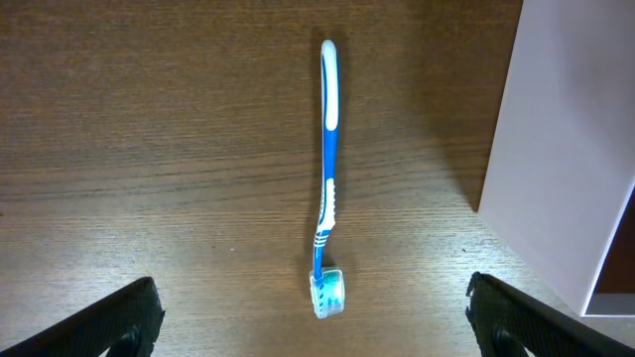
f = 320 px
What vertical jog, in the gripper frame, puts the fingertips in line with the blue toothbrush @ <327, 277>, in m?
0.094 down

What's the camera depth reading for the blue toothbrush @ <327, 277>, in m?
0.233

